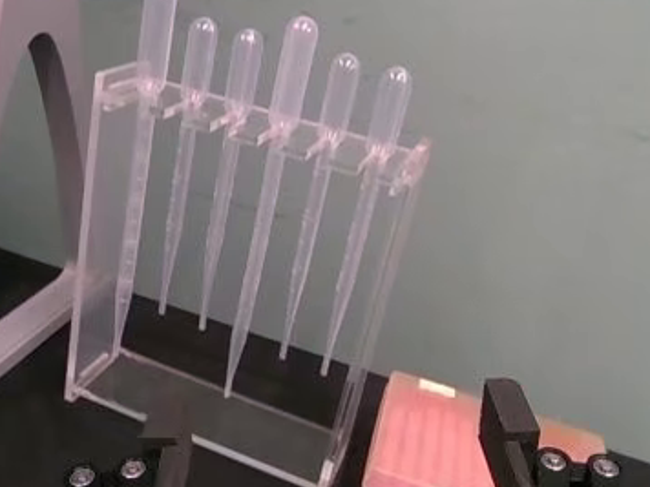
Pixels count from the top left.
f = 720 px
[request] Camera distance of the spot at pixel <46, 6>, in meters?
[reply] 0.337 m
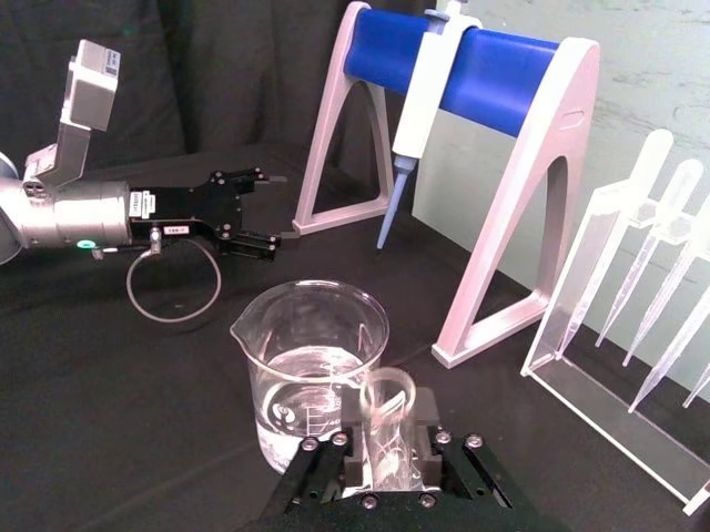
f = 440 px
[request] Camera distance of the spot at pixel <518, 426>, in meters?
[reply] 0.368 m
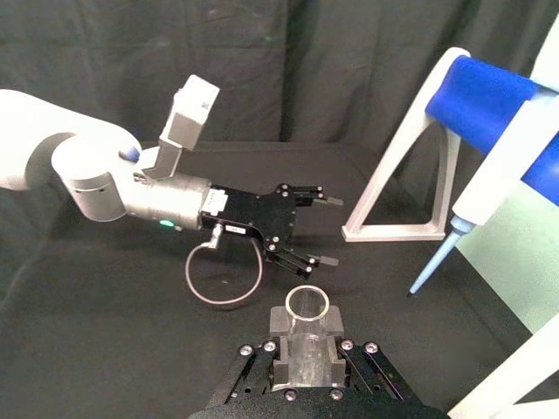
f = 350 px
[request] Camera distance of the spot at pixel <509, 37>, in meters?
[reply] 0.638 m
